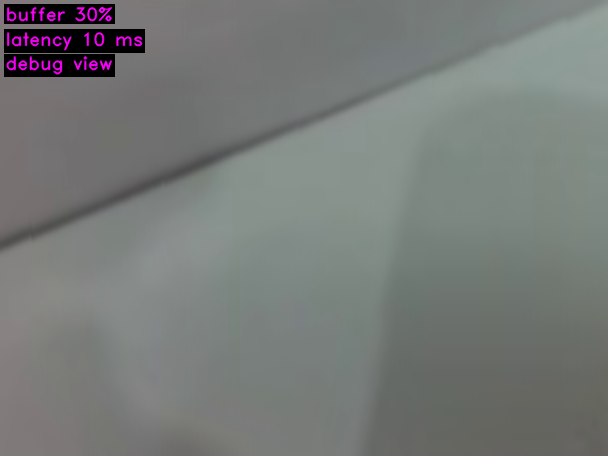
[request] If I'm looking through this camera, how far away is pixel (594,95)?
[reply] 35.7 centimetres
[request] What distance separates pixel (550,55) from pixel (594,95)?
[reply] 1.7 centimetres
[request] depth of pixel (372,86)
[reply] 34.4 centimetres
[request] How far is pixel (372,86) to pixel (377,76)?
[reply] 0.6 centimetres
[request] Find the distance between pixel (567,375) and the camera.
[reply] 32.7 centimetres
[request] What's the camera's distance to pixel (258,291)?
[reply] 32.6 centimetres
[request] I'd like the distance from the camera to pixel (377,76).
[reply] 33.9 centimetres
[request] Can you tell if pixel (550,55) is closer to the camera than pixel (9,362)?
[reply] nope
